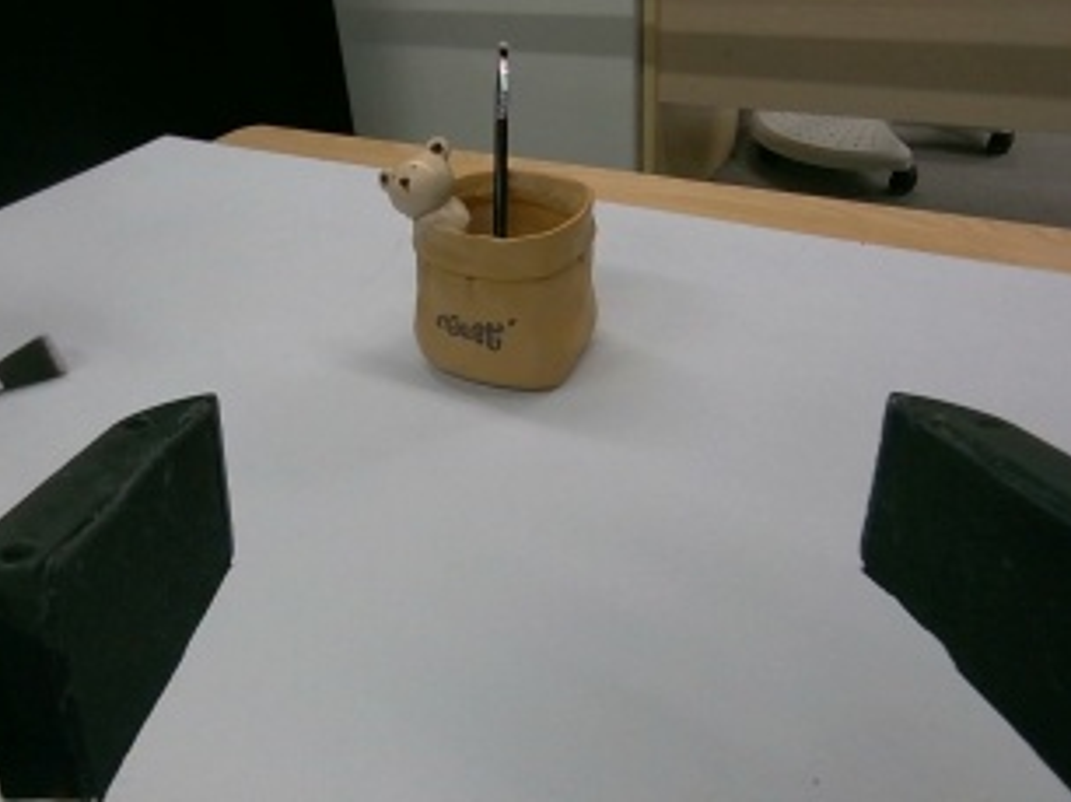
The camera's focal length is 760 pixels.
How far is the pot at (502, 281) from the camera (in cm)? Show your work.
Actual span ≈ 7.3 cm
Edges: (418, 278), (589, 278)
Span in pixels = 589 - 418 = 171 px
Distance = focal length * actual span / span in pixels = 760 * 7.3 / 171 = 32.4 cm
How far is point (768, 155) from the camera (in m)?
2.007
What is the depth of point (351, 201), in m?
0.540
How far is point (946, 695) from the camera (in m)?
0.210
